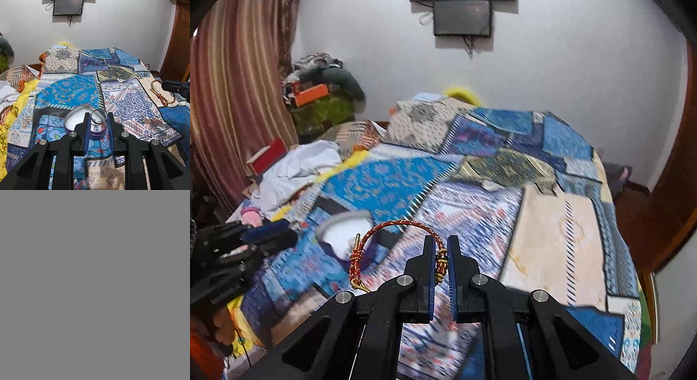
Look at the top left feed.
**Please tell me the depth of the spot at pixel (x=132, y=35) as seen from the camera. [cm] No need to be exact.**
I'd estimate 140 centimeters.

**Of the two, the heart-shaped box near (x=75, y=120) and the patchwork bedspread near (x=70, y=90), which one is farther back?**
Looks like the patchwork bedspread.

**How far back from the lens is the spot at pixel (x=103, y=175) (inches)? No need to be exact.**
The depth is 6 inches.

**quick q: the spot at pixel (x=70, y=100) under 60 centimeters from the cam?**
Yep.

